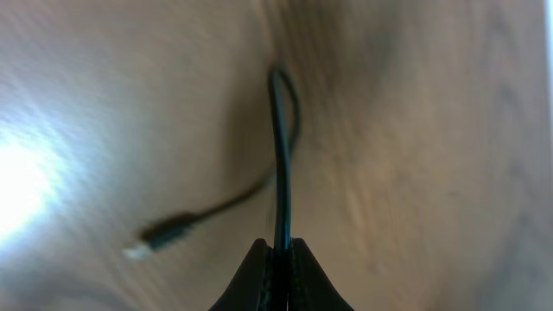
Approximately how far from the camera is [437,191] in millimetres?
319

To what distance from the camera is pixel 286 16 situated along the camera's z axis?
0.207 meters

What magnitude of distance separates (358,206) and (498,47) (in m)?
0.242

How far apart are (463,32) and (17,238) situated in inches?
15.99

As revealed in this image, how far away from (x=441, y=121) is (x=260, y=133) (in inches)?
8.05

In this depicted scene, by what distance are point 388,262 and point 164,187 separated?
0.251 metres

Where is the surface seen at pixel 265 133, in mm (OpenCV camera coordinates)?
(-10, -17, 220)

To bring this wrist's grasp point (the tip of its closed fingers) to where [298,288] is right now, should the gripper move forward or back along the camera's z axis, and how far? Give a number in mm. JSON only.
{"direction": "back", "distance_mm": 31}

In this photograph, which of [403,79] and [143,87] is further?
[403,79]

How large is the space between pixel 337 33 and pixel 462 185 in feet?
0.808

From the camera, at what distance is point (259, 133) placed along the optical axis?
21.8 centimetres

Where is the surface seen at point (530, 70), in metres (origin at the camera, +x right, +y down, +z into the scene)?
(0.308, -0.105, 0.340)

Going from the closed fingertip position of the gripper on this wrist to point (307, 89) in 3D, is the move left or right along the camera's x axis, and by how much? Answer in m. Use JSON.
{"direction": "right", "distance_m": 0.024}

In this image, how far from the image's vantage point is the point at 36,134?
163 millimetres

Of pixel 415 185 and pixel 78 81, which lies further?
pixel 415 185

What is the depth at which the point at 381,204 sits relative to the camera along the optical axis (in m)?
0.287

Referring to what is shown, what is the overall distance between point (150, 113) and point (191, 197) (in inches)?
2.59

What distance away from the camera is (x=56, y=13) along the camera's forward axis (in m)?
0.155

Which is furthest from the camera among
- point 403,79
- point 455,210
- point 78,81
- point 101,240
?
point 455,210

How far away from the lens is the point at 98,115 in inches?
6.81

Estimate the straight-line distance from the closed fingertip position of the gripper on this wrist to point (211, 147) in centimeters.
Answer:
12.7

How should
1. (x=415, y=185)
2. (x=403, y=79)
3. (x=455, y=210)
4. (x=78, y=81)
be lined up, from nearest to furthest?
(x=78, y=81), (x=403, y=79), (x=415, y=185), (x=455, y=210)

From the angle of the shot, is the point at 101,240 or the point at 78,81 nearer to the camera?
the point at 78,81

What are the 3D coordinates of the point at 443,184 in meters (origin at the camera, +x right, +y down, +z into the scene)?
(0.190, 0.033, 0.321)

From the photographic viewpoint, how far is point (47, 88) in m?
0.160

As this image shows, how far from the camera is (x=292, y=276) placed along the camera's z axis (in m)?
0.070

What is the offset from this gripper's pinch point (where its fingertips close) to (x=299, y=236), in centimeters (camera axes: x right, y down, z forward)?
(2.0, 3.9, 15.9)
